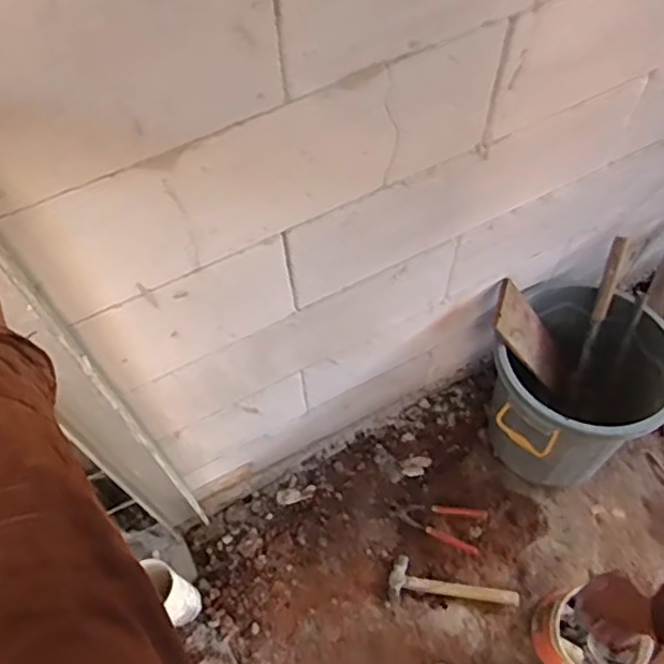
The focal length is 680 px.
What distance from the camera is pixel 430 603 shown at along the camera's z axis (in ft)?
4.727

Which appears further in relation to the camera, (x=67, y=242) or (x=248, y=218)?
(x=248, y=218)

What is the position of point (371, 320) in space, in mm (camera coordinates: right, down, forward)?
(71, -21, 1223)

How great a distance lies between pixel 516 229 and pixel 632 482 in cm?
77.0

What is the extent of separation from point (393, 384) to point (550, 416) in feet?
1.242

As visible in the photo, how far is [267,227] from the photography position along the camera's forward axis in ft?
2.789

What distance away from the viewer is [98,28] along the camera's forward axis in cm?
54.0

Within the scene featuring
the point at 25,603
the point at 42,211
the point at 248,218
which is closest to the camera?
the point at 25,603

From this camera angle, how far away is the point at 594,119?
1.038 meters

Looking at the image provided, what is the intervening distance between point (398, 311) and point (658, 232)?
0.808m

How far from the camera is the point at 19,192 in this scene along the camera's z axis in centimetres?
62.7

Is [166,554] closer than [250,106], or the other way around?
[250,106]

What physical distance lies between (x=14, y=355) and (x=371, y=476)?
4.125ft

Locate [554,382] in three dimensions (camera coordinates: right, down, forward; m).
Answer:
(0.503, 0.114, 1.528)

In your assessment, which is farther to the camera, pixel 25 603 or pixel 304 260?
pixel 304 260

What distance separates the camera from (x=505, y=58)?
813mm

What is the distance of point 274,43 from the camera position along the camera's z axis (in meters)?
0.626

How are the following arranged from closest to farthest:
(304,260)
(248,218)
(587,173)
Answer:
(248,218)
(304,260)
(587,173)

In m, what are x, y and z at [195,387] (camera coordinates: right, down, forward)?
(-0.214, 0.088, 1.078)

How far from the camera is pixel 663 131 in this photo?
1.180 m

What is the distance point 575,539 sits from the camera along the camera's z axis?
1.460 metres

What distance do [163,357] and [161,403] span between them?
134mm

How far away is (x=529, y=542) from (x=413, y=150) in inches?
38.84
